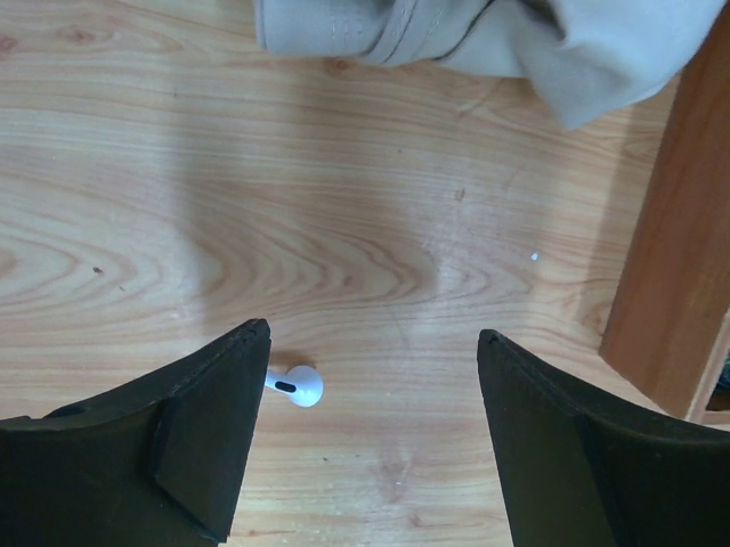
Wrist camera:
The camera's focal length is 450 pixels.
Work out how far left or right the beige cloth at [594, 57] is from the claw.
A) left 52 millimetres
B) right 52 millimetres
B)

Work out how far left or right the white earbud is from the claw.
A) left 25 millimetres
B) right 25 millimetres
A)

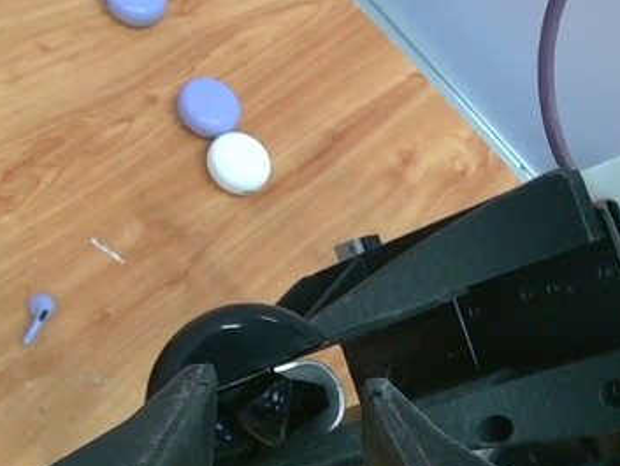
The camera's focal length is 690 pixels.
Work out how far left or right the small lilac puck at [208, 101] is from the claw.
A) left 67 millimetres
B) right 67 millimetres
A)

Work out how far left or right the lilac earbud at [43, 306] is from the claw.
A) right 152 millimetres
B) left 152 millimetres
B)

